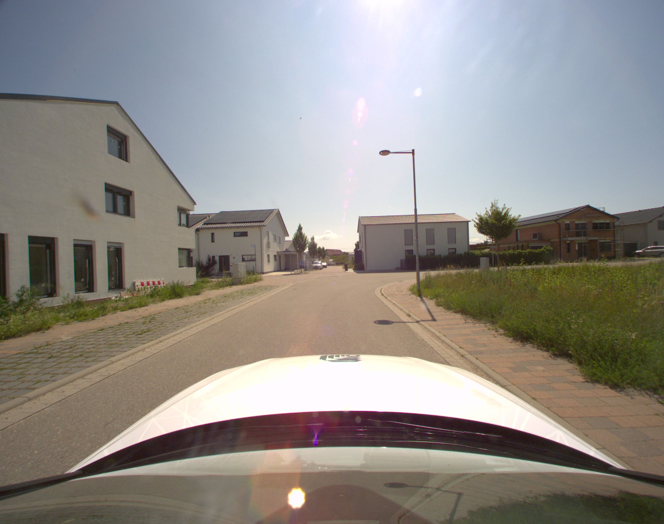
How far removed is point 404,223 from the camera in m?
32.9

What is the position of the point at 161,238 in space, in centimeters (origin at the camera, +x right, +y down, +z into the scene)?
(-1062, -134, 1509)

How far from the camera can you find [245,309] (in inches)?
317

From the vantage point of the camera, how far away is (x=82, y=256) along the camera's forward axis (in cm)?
1100

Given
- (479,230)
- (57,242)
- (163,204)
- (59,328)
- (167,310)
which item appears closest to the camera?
(59,328)

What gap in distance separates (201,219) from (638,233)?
65.3 m

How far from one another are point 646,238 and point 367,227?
140ft

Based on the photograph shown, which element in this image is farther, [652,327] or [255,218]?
[255,218]

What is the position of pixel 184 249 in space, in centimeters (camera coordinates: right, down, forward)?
(-1077, -75, 1757)

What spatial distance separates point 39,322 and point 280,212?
33.3 m

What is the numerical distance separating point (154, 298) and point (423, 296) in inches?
414

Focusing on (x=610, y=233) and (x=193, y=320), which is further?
(x=610, y=233)

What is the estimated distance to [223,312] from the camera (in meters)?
7.51

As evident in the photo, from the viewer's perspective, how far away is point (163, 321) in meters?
6.31

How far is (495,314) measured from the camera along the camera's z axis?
510cm

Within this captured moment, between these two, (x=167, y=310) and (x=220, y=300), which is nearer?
(x=167, y=310)

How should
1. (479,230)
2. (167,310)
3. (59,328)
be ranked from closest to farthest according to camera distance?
(59,328) → (167,310) → (479,230)

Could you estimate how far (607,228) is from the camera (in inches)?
1379

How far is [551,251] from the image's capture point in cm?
3082

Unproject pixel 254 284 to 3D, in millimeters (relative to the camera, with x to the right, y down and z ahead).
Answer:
(-5509, 1586, 16667)

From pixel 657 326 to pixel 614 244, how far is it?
159 ft

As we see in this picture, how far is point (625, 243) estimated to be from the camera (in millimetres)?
35342

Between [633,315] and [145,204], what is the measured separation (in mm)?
18912
